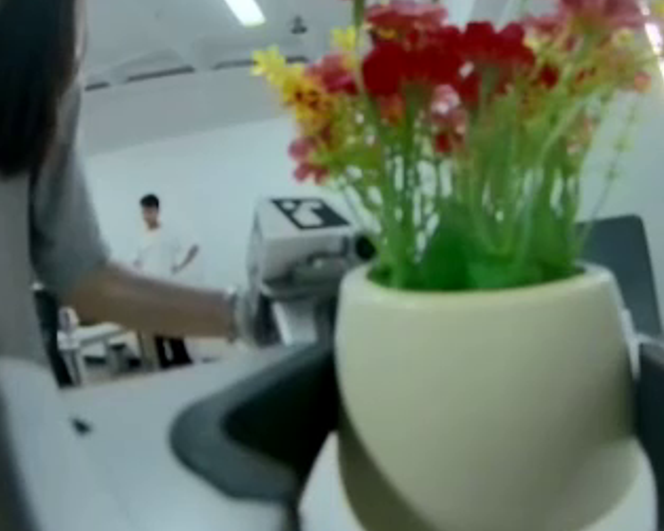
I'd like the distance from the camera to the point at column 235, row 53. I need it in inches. 132.4 in.
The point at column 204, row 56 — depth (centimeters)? 341.4 cm.
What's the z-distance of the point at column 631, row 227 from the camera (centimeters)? 38.2 cm.
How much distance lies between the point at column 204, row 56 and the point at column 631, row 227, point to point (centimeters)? 433.8 cm.
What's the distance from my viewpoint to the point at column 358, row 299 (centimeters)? 7.1 cm.
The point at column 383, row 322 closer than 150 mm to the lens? Yes.
